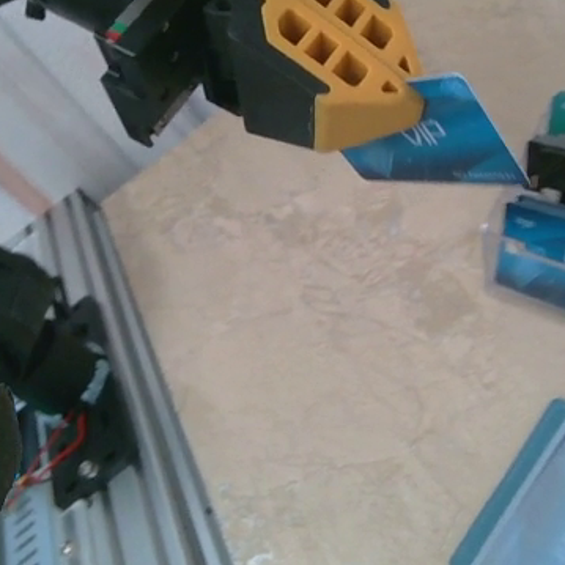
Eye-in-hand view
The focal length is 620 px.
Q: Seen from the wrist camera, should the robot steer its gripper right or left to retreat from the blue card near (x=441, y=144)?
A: left
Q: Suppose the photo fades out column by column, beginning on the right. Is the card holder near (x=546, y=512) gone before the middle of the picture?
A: yes
